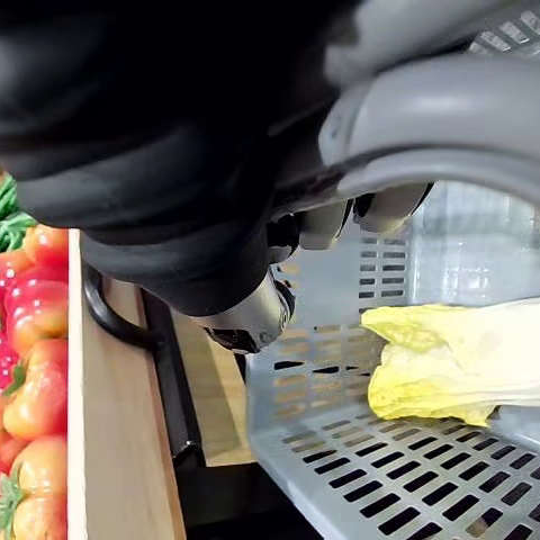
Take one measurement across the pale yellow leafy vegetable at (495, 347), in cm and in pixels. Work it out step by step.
Actual size ≈ 7.5 cm
Endpoints: (493, 305), (498, 407)
Size in pixels = sqrt((498 - 493)^2 + (407 - 305)^2) = 102 px
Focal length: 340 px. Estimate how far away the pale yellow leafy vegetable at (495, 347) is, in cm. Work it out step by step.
Distance from the camera = focal length * actual size / size in pixels = 340 * 7.5 / 102 = 25.0 cm
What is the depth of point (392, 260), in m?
0.32
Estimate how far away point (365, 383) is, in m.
0.32
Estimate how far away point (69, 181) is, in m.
0.06
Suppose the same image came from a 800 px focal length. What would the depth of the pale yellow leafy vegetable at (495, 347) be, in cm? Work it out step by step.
Distance from the camera = focal length * actual size / size in pixels = 800 * 7.5 / 102 = 58.8 cm
